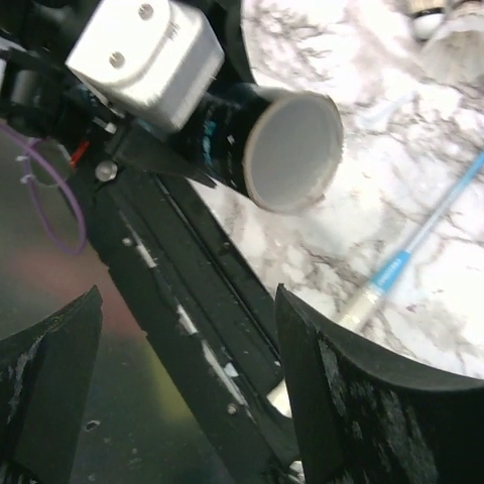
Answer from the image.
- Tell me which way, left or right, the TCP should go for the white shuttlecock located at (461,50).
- Right.
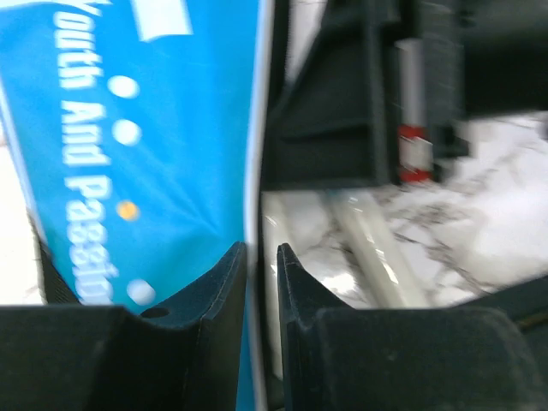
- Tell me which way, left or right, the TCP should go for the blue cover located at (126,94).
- Left.
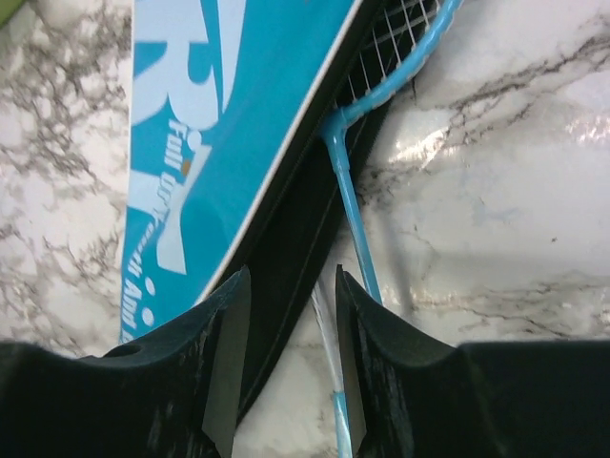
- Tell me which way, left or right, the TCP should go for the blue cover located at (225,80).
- Left.
